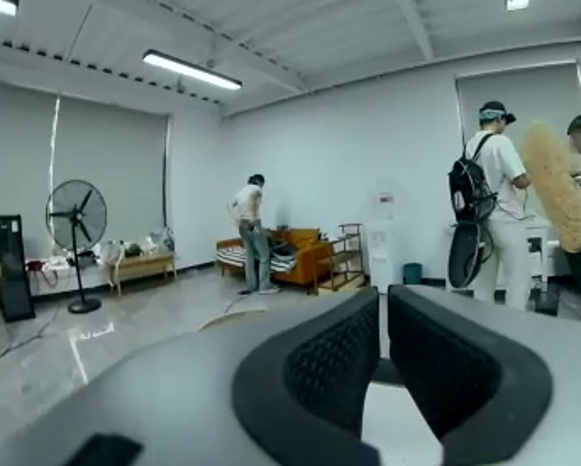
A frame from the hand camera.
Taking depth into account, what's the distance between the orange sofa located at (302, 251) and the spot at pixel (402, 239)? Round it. ~4 feet
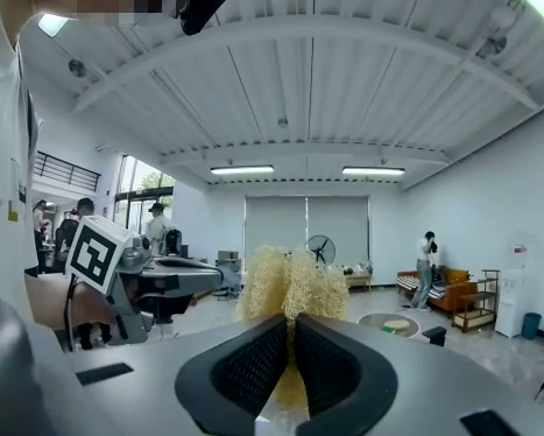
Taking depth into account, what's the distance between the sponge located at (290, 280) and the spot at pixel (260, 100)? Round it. ~7 feet
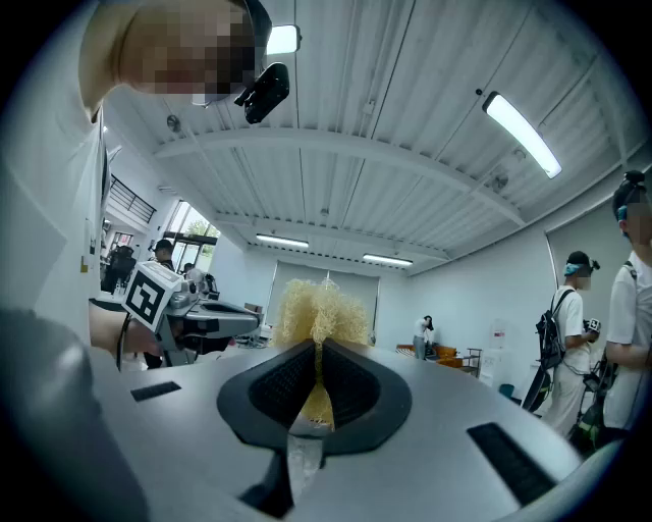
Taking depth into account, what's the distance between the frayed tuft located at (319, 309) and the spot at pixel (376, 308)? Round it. ~16 feet
